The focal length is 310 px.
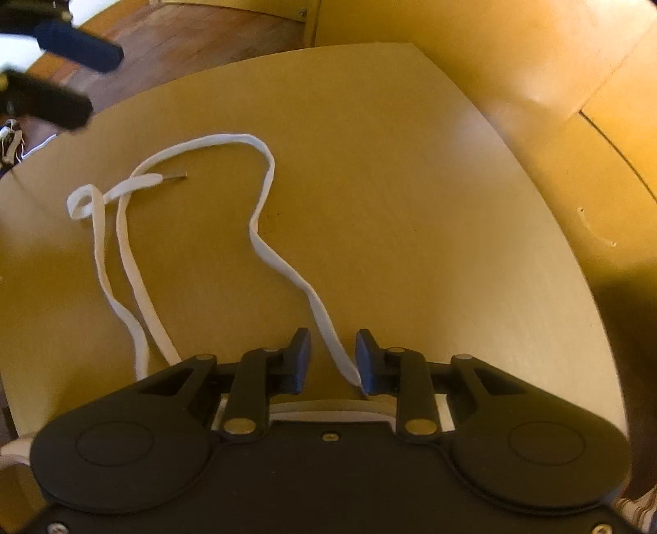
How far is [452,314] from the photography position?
0.587ft

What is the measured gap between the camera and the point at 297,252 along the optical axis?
180 millimetres

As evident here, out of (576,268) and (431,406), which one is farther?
(576,268)

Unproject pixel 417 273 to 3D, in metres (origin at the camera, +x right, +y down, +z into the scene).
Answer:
(0.053, -0.003, 0.184)

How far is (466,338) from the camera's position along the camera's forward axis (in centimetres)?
17.5

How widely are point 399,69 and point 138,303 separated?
30.3cm

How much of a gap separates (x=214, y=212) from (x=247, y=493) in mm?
172

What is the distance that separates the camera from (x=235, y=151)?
19.9 cm

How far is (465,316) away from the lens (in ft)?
0.59

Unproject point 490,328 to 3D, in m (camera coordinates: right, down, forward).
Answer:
(0.103, 0.033, 0.179)

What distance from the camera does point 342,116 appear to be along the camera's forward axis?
218 millimetres

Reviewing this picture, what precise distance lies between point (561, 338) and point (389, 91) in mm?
251

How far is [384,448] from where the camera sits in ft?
0.18

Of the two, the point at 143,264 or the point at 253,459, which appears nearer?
the point at 253,459

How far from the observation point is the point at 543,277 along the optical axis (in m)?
0.19

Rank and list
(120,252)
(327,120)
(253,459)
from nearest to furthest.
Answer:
1. (253,459)
2. (120,252)
3. (327,120)

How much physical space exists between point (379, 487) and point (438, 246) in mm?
169

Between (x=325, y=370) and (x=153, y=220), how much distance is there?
0.478ft

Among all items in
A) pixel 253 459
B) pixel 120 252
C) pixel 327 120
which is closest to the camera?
pixel 253 459

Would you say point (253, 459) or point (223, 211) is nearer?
point (253, 459)

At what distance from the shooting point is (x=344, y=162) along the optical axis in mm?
204

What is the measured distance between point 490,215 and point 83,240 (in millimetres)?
299

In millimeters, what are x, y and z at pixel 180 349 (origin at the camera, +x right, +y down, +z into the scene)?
(-86, 41, 156)
